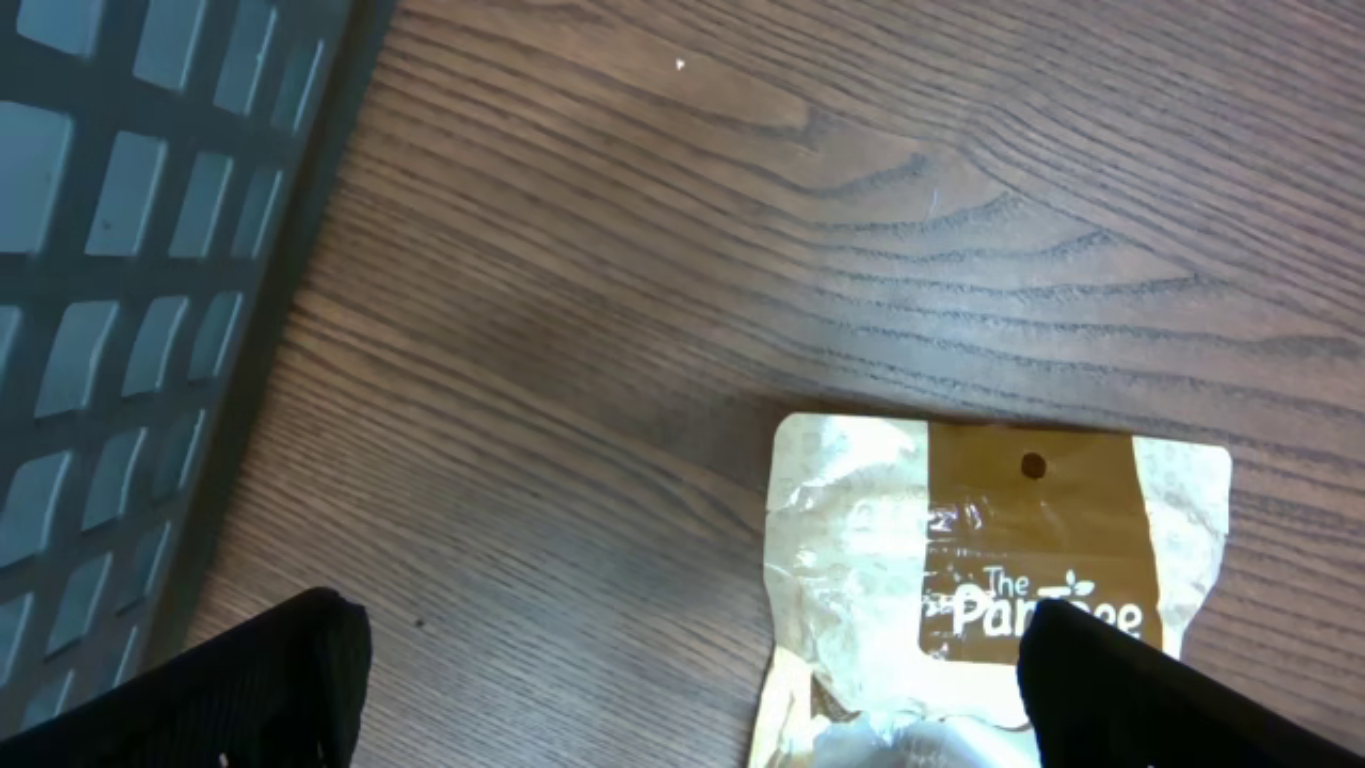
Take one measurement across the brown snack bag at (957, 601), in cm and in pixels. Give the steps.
Physical size ≈ 12.4 cm
Opposite edges: (769, 589), (1191, 618)
Apparent size = √((1191 - 769)² + (618 - 589)²) = 423 px
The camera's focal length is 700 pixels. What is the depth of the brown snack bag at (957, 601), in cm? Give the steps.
Distance from the camera = focal length × physical size / apparent size = 700 × 12.4 / 423 = 20.5 cm
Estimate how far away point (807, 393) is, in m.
0.231
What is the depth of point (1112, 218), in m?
0.217
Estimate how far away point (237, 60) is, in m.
0.158
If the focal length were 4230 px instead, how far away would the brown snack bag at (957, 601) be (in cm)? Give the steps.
Distance from the camera = focal length × physical size / apparent size = 4230 × 12.4 / 423 = 124.0 cm
